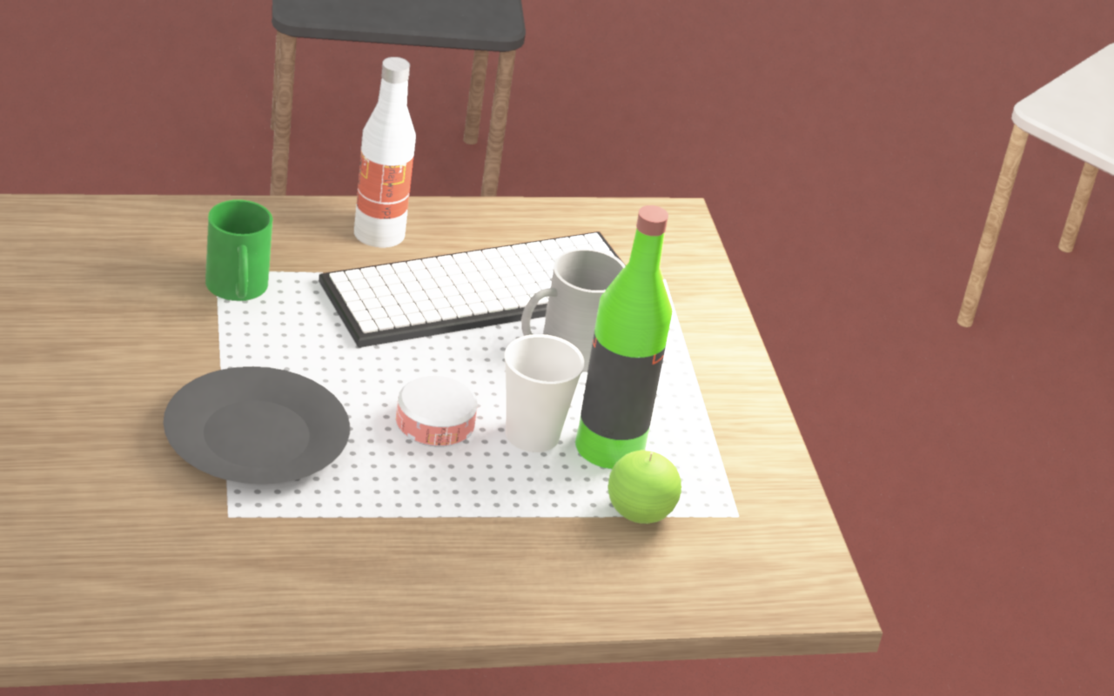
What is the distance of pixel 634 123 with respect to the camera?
4674 mm

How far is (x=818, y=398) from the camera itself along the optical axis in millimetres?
4012

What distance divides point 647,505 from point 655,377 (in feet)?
0.455

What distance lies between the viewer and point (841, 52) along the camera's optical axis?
5030mm

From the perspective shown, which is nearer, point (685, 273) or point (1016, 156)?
point (685, 273)

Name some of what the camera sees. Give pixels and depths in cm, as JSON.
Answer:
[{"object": "cup", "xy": [540, 390], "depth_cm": 235.9}, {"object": "can", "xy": [436, 411], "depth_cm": 240.2}]

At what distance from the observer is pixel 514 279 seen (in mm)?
2642

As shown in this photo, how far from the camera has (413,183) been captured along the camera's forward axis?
4.394 m

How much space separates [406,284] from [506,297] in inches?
4.57

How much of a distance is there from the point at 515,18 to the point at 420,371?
162.3cm

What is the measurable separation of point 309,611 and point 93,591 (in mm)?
205

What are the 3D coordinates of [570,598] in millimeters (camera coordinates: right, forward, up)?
(13, 2252, -246)

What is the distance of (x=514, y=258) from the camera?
267.5cm

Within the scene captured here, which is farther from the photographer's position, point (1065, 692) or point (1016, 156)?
point (1016, 156)

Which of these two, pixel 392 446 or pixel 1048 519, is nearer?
pixel 392 446

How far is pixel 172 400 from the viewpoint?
93.95 inches

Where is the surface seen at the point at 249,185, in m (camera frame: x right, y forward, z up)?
(-0.580, 4.314, 0.306)

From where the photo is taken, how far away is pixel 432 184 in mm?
4397
